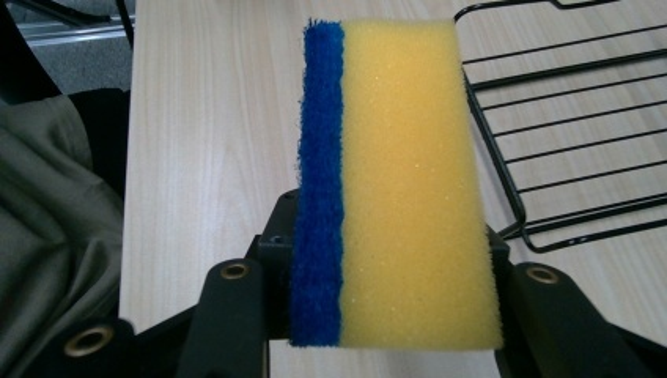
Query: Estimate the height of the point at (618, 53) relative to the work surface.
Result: It's 0.0 centimetres up.
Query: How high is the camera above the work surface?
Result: It's 20.7 centimetres up.
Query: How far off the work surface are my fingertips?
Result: The tips are 10.0 centimetres up.
